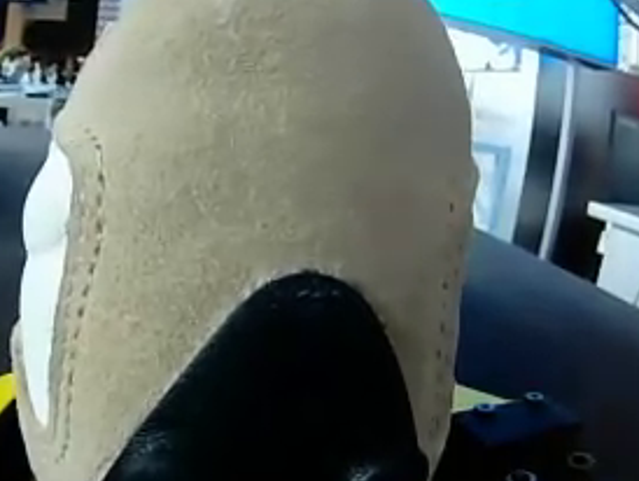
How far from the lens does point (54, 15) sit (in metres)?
4.867

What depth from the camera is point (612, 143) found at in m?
1.762

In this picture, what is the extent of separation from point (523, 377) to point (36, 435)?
20.6cm

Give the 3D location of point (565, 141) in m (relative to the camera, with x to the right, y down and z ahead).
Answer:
(1.018, -0.365, 1.808)

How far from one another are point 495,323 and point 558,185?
1.845 metres

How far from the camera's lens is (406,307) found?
0.066 m

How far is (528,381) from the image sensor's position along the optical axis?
0.206 m

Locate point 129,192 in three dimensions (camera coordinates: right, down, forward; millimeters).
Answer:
(-23, -6, 57)

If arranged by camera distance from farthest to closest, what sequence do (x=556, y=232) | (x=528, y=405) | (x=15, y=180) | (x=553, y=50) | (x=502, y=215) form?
(x=502, y=215) > (x=556, y=232) > (x=553, y=50) > (x=15, y=180) > (x=528, y=405)

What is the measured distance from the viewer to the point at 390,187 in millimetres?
64

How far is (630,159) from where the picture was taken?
1779 millimetres

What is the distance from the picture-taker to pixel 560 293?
1.090ft

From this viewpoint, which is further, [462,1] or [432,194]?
[462,1]

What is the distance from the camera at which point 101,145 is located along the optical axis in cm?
5.8

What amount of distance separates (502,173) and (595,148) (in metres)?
0.588

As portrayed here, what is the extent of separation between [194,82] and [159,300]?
0.088ft

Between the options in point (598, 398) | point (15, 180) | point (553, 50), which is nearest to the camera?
point (598, 398)

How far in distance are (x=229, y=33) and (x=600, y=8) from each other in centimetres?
211.4

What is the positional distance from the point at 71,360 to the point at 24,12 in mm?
6379

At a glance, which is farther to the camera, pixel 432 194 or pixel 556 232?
pixel 556 232

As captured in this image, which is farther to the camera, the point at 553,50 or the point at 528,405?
the point at 553,50

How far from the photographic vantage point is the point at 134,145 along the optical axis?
5.7cm

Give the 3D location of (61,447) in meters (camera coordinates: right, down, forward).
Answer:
(-0.033, 0.029, 0.056)
